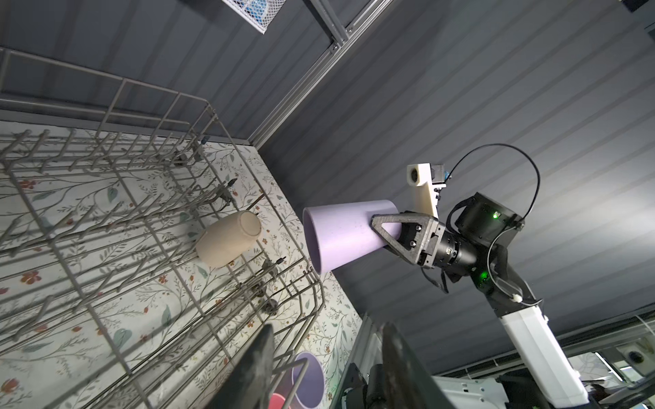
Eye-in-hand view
gripper opening for the beige cup at (228, 237) = 2.7 inches
line length the smaller-looking lilac cup at (315, 384) to the beige cup at (228, 237) = 11.2 inches
the beige cup at (228, 237) longest visible dimension = 4.8 inches
